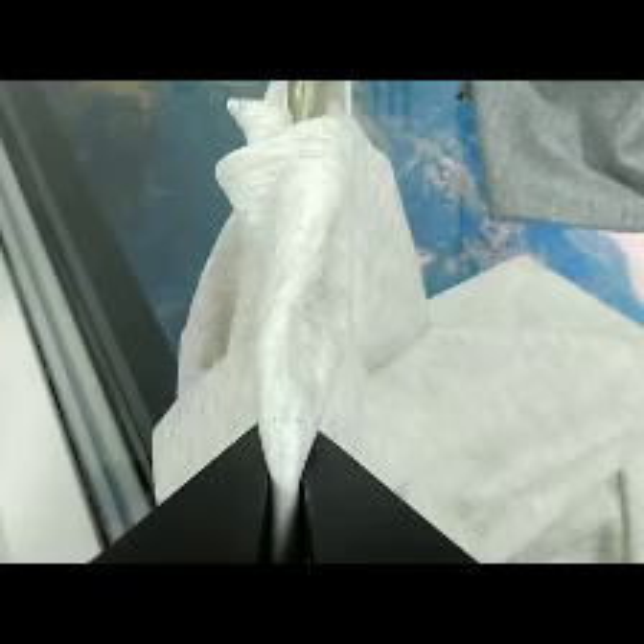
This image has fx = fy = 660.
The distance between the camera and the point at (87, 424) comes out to 56.2cm.
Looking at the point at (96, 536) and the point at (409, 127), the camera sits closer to the point at (96, 536).
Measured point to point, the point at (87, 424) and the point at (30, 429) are 5.0cm apart.
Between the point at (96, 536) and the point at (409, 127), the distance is 53.4cm.
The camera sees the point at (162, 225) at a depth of 69.1cm.
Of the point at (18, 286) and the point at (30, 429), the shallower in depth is the point at (30, 429).
